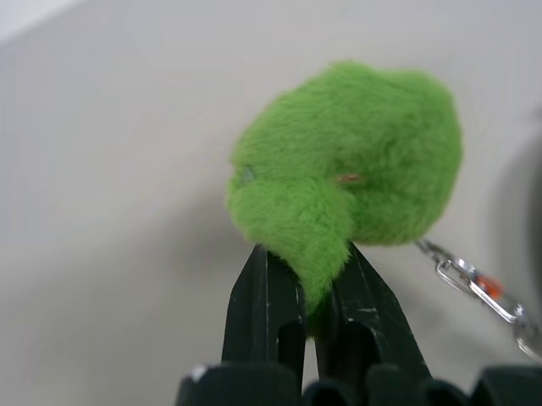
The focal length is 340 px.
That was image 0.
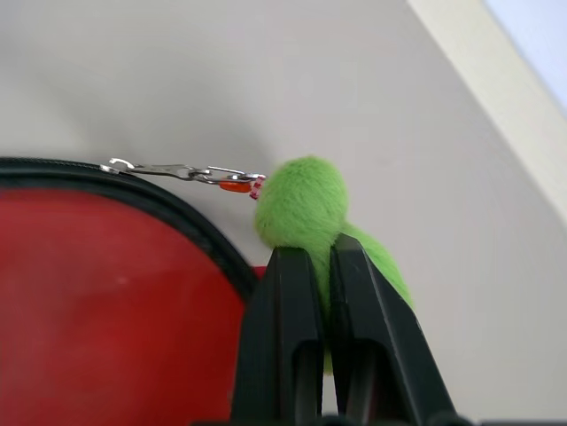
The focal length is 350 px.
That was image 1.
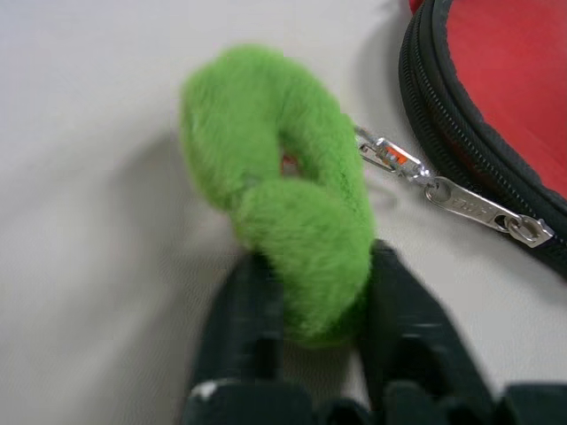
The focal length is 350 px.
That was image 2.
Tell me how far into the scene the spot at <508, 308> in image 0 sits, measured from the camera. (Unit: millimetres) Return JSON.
{"value_mm": 103}
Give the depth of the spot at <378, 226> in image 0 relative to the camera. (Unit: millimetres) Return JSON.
{"value_mm": 77}
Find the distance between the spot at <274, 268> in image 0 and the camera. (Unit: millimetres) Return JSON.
{"value_mm": 69}
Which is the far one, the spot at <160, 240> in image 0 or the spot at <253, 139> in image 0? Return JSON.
{"value": "spot at <160, 240> in image 0"}
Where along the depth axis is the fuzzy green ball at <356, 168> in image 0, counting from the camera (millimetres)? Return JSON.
{"value_mm": 72}
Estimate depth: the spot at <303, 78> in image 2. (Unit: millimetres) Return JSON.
{"value_mm": 88}
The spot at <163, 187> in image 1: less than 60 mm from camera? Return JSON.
{"value": false}
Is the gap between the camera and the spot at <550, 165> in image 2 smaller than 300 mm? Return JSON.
{"value": true}
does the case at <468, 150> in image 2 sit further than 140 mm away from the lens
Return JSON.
{"value": false}
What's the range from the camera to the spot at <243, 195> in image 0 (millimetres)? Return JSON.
{"value_mm": 73}
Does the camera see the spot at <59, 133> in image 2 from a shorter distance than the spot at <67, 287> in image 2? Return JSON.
{"value": false}
